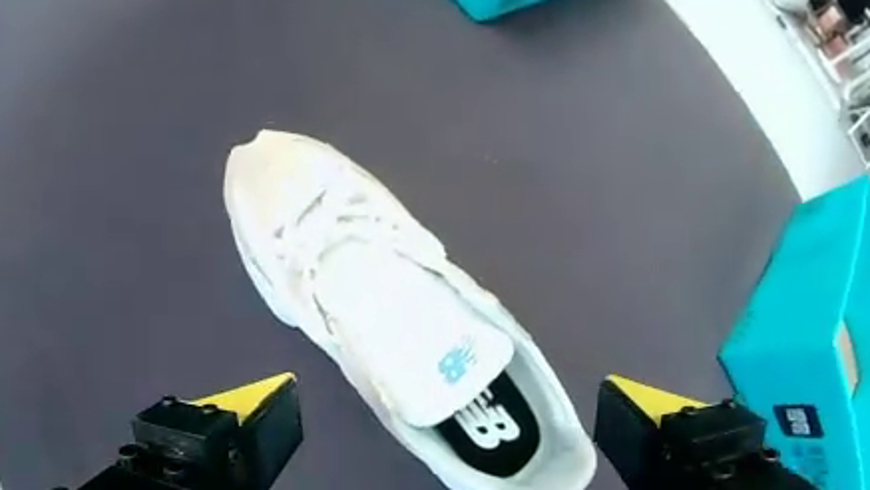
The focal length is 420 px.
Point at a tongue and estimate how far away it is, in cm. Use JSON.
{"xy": [433, 353], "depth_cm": 18.5}
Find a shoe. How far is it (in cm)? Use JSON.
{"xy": [345, 267], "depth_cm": 19.6}
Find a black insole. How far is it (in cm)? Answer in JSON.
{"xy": [494, 413], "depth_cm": 22.2}
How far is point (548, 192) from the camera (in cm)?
34.5
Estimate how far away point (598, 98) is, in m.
0.39
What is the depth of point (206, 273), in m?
0.26
